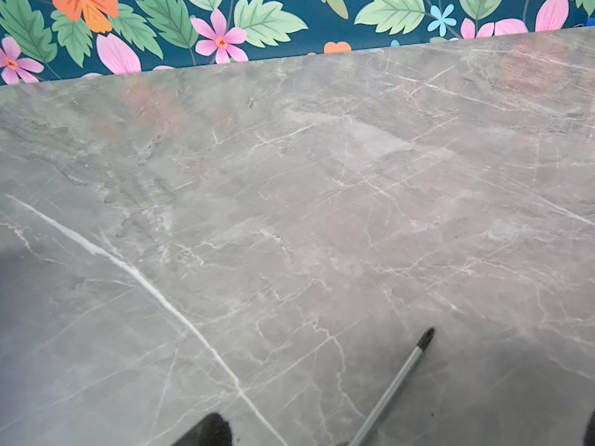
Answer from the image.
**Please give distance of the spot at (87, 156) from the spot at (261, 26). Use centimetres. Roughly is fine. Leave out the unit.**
20

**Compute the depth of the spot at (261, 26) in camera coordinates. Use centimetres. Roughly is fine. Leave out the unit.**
41

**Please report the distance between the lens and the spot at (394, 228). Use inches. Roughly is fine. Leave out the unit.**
9

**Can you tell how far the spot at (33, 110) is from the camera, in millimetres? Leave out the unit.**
455

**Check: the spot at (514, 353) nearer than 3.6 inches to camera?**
No

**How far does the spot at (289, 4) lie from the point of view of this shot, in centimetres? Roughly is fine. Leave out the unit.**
39

